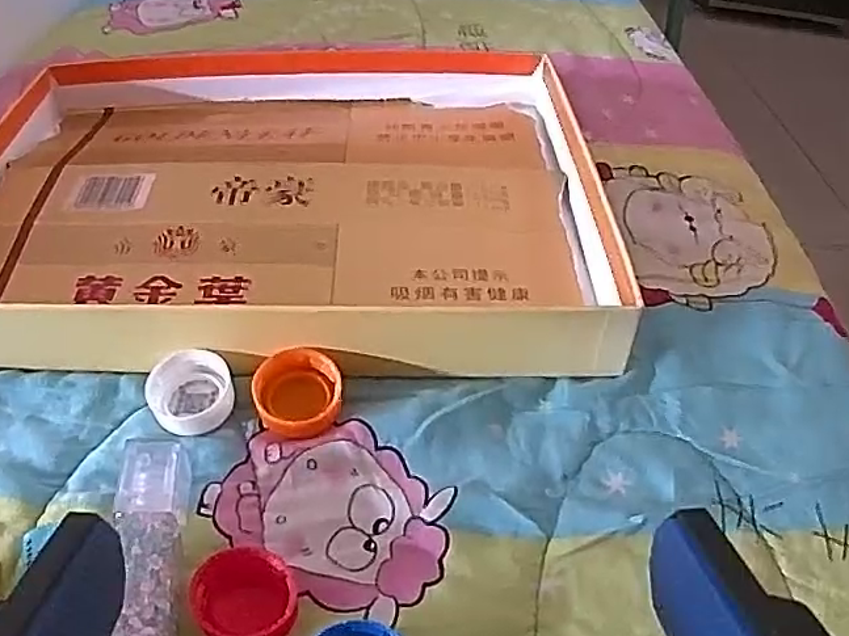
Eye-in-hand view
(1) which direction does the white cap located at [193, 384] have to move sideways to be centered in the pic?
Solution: right
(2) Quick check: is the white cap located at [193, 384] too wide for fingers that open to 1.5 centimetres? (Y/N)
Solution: Y
